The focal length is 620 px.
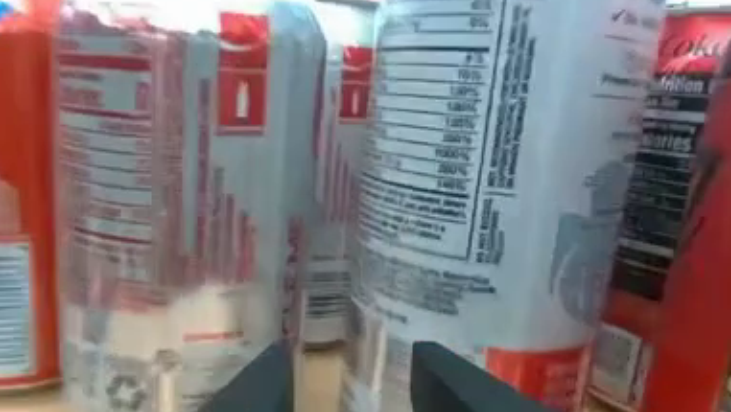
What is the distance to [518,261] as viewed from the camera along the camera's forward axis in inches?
4.14

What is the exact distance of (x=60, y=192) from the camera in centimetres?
14.0

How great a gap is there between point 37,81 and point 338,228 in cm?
10.5

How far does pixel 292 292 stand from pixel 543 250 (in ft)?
0.222

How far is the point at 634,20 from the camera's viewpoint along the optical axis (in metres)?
0.105

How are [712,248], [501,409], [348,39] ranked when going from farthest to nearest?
1. [348,39]
2. [712,248]
3. [501,409]

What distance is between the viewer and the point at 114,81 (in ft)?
0.416

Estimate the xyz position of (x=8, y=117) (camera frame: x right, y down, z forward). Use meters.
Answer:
(-0.091, -0.023, 0.152)

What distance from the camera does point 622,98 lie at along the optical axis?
107 mm

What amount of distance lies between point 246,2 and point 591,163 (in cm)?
7.5

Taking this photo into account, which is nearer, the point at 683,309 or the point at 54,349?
the point at 683,309

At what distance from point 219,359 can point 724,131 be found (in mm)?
107

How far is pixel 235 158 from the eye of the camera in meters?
0.133

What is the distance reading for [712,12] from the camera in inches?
6.82

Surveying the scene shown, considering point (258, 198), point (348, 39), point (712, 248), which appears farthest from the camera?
point (348, 39)

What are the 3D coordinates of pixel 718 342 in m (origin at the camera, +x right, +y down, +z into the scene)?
(0.053, 0.021, 0.098)

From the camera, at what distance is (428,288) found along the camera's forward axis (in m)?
0.108

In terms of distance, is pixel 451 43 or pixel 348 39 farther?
pixel 348 39

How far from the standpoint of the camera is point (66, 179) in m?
0.137

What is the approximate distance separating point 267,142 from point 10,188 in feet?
0.244

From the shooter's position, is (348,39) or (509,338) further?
(348,39)

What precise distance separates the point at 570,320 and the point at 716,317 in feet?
0.073

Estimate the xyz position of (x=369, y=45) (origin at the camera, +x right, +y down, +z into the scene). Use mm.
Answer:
(1, -53, 212)
